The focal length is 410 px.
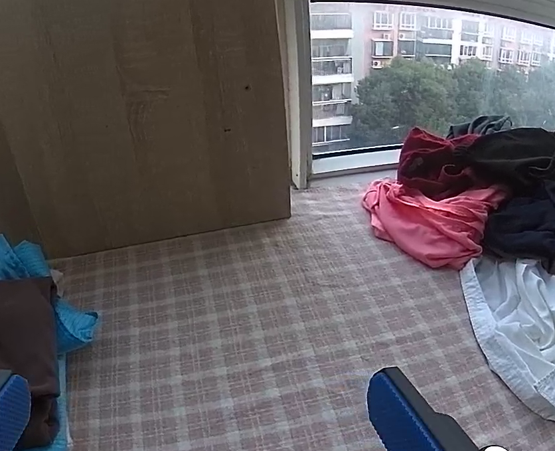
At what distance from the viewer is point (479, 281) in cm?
50.6

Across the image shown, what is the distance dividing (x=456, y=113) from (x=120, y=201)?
66.1 cm

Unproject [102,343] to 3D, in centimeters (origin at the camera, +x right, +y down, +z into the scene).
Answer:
(-20.0, 13.7, 42.8)

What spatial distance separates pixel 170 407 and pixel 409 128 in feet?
2.12

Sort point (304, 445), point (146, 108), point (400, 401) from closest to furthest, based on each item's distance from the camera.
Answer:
point (400, 401), point (304, 445), point (146, 108)

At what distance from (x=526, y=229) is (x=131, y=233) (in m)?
0.56

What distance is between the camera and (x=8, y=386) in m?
0.09

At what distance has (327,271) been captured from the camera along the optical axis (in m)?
0.53

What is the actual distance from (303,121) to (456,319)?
1.217 ft

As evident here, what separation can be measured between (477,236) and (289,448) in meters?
0.38

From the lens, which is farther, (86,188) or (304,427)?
(86,188)

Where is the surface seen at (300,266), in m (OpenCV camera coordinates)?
(0.030, 0.053, 0.536)

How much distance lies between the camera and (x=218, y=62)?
1.583 feet

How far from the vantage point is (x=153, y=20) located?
0.43m

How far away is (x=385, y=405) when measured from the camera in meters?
0.10

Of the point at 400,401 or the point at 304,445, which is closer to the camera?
the point at 400,401

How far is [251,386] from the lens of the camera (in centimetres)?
39.2

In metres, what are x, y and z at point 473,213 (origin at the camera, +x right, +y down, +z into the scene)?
(0.277, -0.020, 0.529)

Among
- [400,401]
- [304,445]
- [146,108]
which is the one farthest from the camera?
[146,108]

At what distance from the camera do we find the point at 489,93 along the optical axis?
75.7 centimetres

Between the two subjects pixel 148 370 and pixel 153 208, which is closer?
pixel 148 370

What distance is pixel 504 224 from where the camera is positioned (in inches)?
19.84

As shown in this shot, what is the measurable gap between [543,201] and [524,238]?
7.4cm
